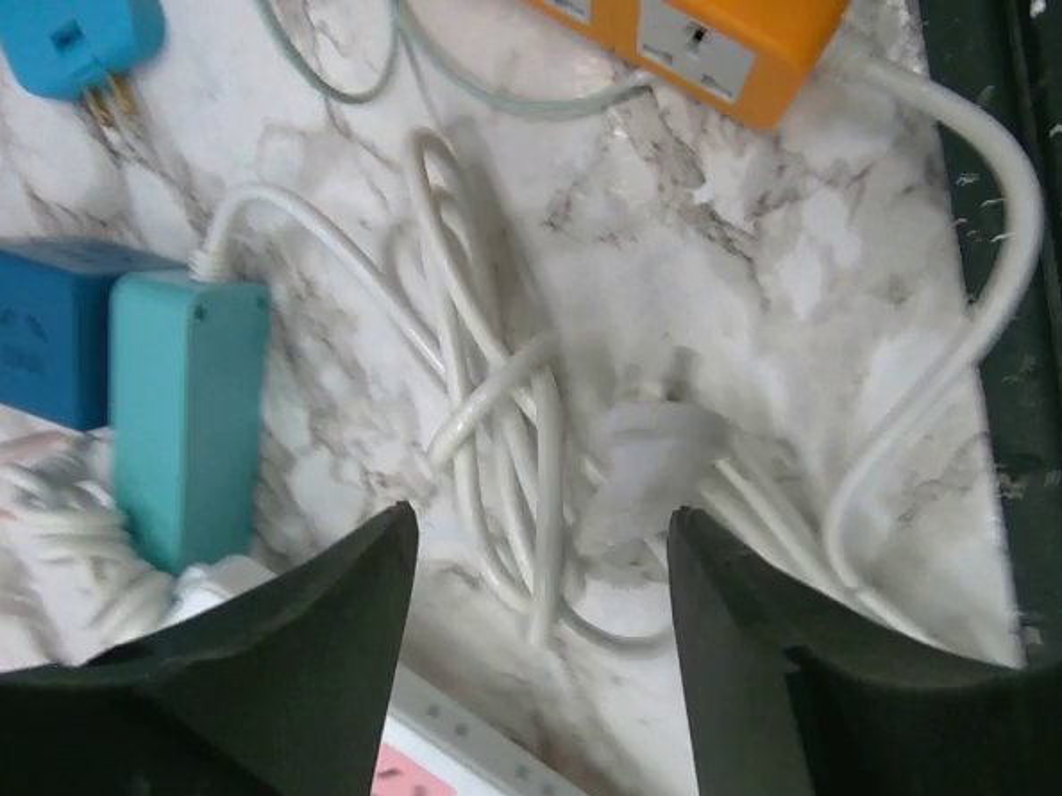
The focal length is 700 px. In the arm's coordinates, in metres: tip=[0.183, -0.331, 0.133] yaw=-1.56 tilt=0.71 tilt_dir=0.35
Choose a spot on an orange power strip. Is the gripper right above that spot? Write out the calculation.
Orange power strip: at (744, 54)
Spot straight below the gripper: (628, 443)
Offset right in the image ≈ 0.033 m
Offset up in the image ≈ 0.106 m
Image right, in the arm's axes = (cos(yaw), sin(yaw)) = (cos(-1.56), sin(-1.56)) = (0.011, -1.000)
Image up, in the arm's axes = (-sin(yaw), cos(yaw)) = (1.000, 0.011)
Move = offset right × image right + offset up × image up = 0.033 × (0.011, -1.000) + 0.106 × (1.000, 0.011) = (0.106, -0.032) m
Target = tip + move = (0.183, -0.331) + (0.106, -0.032) = (0.289, -0.363) m
Distance to move = √(0.106² + (-0.032)²) = 0.111 m
Lined up (within 0.02 m)? 0.111 ≥ 0.02, so no
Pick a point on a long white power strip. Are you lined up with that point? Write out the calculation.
Long white power strip: at (458, 791)
Spot straight below the gripper: (628, 443)
Offset right in the image ≈ -0.057 m
Offset up in the image ≈ -0.130 m
Image right, in the arm's axes = (cos(yaw), sin(yaw)) = (cos(-1.56), sin(-1.56)) = (0.011, -1.000)
Image up, in the arm's axes = (-sin(yaw), cos(yaw)) = (1.000, 0.011)
Move = offset right × image right + offset up × image up = -0.057 × (0.011, -1.000) + (-0.130) × (1.000, 0.011) = (-0.131, 0.056) m
Target = tip + move = (0.183, -0.331) + (-0.131, 0.056) = (0.052, -0.275) m
Distance to move = √((-0.131)² + 0.056²) = 0.142 m
Lined up (within 0.02 m)? 0.142 ≥ 0.02, so no
